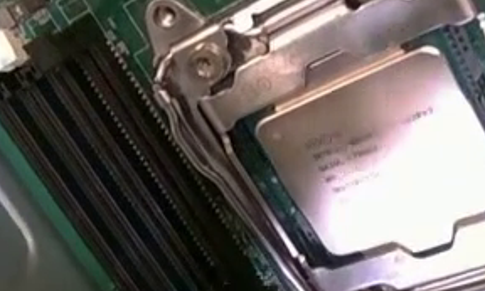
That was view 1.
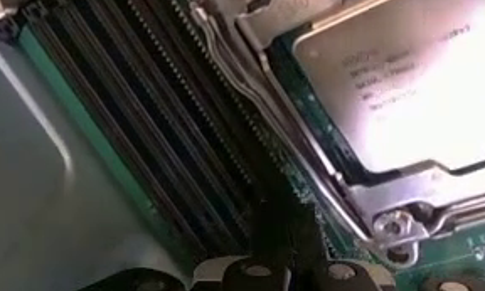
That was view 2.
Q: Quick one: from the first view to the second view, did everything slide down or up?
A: up
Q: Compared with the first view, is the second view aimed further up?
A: no
